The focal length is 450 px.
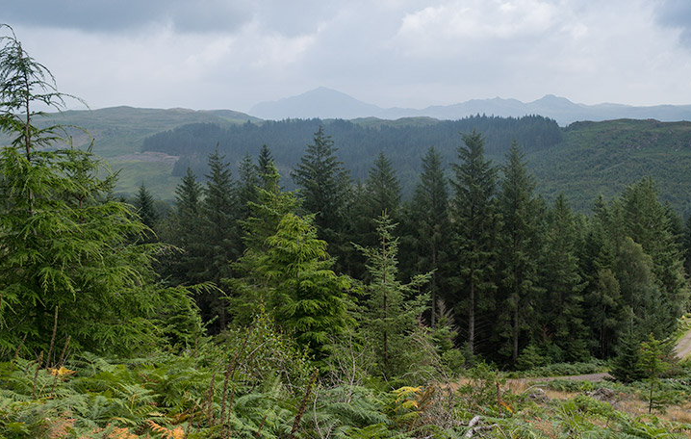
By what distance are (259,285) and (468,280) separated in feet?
58.4

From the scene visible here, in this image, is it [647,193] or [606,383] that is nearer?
[606,383]

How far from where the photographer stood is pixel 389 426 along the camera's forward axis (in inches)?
191

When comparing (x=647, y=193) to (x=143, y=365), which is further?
(x=647, y=193)

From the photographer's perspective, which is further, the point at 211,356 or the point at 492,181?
the point at 492,181

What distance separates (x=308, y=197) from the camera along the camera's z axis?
34.2 meters

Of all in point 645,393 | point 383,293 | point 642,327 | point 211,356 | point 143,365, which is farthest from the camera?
point 642,327

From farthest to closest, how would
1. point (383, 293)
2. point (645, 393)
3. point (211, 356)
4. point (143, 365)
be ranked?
1. point (645, 393)
2. point (383, 293)
3. point (211, 356)
4. point (143, 365)

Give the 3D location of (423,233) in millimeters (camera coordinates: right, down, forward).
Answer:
(6037, 1112, 34556)

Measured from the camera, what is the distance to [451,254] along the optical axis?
110 ft

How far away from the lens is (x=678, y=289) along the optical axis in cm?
4042

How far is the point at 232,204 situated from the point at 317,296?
24.1 m

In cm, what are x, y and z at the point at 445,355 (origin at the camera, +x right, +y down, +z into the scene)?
(286, 392, 1279)

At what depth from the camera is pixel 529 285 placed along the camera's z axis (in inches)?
1248

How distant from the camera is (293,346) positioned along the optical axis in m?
9.89

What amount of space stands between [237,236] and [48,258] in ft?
86.2

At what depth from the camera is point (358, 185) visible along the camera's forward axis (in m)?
39.4

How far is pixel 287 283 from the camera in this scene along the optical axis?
1233 cm

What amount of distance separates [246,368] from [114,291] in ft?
9.09

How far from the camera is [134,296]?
24.4 feet

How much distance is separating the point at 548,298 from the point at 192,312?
3169 centimetres

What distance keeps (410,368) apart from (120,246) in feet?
20.8

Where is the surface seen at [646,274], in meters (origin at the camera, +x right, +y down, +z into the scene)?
(23.47, 4.35, 34.84)
